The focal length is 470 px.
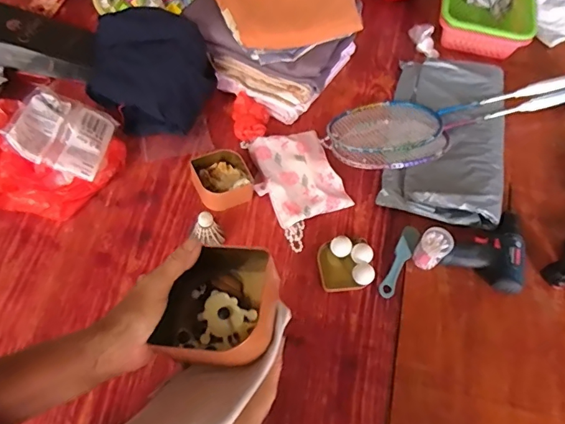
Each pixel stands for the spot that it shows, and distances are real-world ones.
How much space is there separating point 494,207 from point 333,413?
49.5cm

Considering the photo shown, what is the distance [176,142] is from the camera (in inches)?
39.04

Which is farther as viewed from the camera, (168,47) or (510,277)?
(168,47)

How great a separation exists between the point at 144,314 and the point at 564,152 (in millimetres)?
1066

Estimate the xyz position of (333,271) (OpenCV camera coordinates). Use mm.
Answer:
(94, 110, 874)

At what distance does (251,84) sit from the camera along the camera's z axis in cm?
102.3

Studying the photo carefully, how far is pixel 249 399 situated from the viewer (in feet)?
1.320

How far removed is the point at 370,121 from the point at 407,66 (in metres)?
0.198

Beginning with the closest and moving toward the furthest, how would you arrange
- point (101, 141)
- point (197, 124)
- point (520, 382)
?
1. point (520, 382)
2. point (101, 141)
3. point (197, 124)

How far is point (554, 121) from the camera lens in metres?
1.136

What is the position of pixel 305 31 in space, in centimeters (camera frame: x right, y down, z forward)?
(4.4, -36.0, 95.8)

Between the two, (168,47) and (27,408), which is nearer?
(27,408)

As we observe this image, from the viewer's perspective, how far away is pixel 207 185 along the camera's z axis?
0.914 m

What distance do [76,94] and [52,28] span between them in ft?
0.534

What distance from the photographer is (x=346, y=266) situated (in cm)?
87.8

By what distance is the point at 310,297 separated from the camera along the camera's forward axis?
840 millimetres

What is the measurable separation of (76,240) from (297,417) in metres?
0.508

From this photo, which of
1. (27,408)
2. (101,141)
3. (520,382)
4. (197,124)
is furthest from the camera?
(197,124)

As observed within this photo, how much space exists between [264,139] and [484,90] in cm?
52.2

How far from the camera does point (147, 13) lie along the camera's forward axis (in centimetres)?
97.9

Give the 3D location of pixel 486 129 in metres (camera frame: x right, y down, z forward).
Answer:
(0.433, -0.174, 1.030)

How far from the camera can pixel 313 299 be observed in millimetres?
838

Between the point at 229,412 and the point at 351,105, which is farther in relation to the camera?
the point at 351,105
